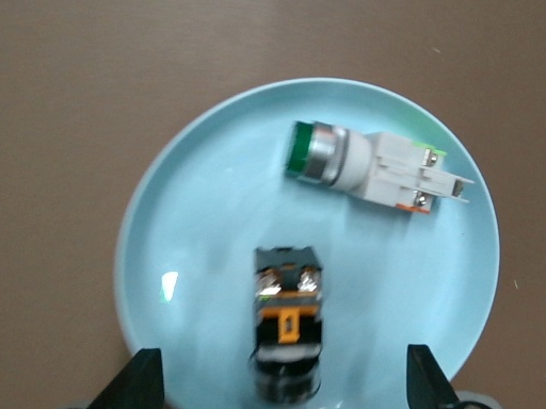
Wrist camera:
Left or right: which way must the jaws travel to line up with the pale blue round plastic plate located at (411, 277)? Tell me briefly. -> Going by the photo, right.
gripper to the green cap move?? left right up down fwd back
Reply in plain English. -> 0.2 inches right, 3.3 inches up and 0.8 inches forward in the gripper frame.
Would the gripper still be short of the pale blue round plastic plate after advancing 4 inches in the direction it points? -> no
